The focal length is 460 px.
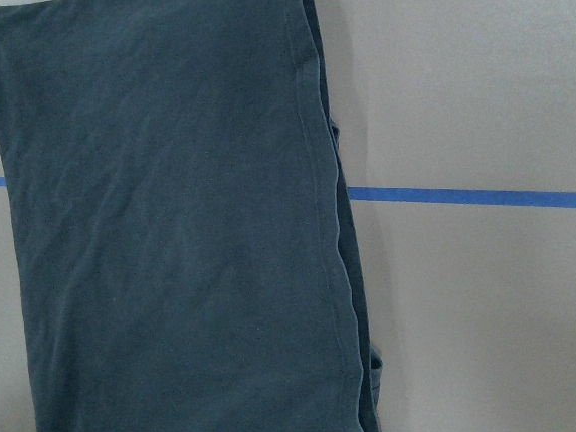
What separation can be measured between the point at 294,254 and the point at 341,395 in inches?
4.29

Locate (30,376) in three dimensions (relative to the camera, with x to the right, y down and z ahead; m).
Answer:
(-0.261, 0.163, 0.469)

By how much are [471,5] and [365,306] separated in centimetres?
22.5

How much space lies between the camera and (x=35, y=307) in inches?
18.35

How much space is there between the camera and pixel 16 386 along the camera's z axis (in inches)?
19.10

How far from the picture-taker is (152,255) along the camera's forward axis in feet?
1.366

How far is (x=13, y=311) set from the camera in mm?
485

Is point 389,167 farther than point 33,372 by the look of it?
No

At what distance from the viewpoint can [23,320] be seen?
1.575ft

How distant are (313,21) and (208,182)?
0.504ft

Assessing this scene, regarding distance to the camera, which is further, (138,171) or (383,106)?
(138,171)

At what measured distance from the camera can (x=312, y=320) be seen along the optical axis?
356 mm

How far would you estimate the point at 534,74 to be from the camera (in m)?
0.307

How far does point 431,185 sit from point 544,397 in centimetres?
15.6

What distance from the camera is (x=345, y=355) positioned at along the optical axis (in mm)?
342

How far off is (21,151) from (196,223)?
0.725ft

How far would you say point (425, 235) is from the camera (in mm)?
331

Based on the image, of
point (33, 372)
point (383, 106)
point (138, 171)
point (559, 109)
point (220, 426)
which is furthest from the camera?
point (33, 372)

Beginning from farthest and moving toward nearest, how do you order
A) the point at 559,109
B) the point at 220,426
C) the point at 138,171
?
the point at 138,171
the point at 220,426
the point at 559,109

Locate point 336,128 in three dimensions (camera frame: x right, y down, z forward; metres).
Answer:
(0.036, -0.066, 0.346)

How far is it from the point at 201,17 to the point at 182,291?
237mm

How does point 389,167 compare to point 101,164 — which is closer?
point 389,167

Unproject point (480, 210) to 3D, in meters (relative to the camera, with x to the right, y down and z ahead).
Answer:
(0.131, -0.004, 0.319)
